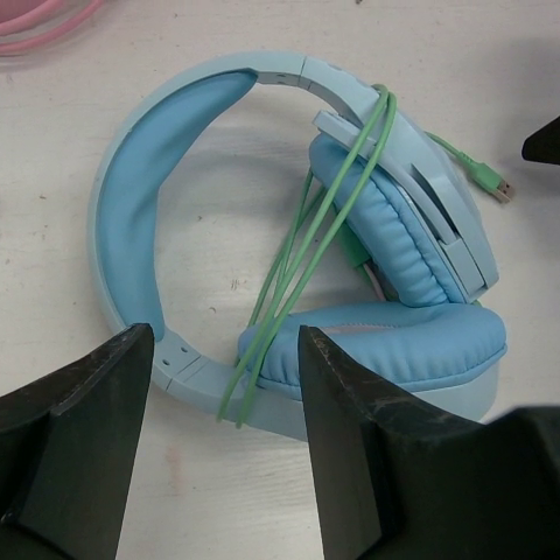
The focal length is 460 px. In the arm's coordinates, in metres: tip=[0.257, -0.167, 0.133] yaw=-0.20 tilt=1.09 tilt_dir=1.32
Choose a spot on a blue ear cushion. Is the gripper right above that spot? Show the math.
Blue ear cushion: pixel (436, 347)
Where the gripper would land: (212, 355)
Error right in the picture ~ 0.080 m
Error up in the picture ~ -0.002 m
Picture right, in the arm's axes = (cos(yaw), sin(yaw)) = (cos(-0.20), sin(-0.20)) = (0.980, -0.199)
Picture up, in the arm's axes = (-sin(yaw), cos(yaw)) = (0.199, 0.980)
Move = error right * picture right + error up * picture up = 0.080 * (0.980, -0.199) + (-0.002) * (0.199, 0.980) = (0.078, -0.018) m
Goal = tip + move = (0.257, -0.167) + (0.078, -0.018) = (0.335, -0.185) m
Distance to move = sqrt(0.078**2 + (-0.018)**2) = 0.080 m
Lined up (within 0.02 m)? 0.080 >= 0.02, so no
